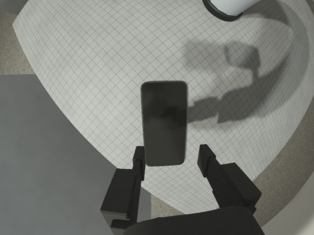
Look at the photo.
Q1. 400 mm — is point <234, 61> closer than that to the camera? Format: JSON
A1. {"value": true}

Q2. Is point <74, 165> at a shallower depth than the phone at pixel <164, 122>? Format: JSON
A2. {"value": false}

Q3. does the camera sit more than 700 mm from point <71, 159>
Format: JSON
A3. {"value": false}

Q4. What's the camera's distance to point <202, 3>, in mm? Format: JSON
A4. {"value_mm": 175}

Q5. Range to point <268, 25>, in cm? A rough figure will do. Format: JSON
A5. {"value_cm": 18}

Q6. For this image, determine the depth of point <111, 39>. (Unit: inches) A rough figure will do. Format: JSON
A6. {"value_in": 8}

